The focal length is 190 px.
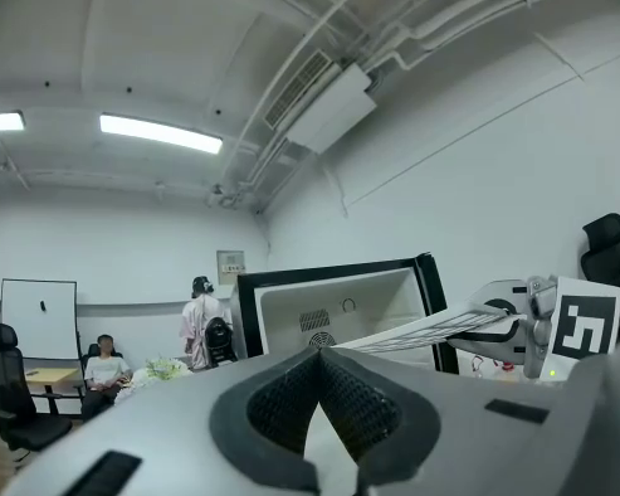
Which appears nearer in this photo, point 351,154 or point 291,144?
point 351,154

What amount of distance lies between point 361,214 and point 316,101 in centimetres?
120.4

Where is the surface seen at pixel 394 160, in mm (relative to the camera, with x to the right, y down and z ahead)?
(832, -877, 1705)

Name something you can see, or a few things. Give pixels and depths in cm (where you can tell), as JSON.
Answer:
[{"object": "fridge", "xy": [338, 306], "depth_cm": 54.0}, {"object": "shelf", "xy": [420, 332]}]

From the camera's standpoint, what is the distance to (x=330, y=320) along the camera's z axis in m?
0.513

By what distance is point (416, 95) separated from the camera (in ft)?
4.912

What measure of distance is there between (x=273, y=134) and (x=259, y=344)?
8.852ft

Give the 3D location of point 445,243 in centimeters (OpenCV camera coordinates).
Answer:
(109.3, -4.2, 133.2)

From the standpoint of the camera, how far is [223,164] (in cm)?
249.9

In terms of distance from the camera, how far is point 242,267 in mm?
2979

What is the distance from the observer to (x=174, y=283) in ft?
7.484

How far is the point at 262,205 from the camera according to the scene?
340.9 centimetres

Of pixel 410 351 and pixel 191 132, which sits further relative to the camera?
pixel 191 132

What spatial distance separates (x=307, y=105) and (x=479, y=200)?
172.8 centimetres

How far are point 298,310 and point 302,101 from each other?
6.126 ft

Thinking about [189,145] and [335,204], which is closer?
[189,145]

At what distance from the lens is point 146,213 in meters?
2.269

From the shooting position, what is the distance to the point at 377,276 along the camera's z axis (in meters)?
0.374
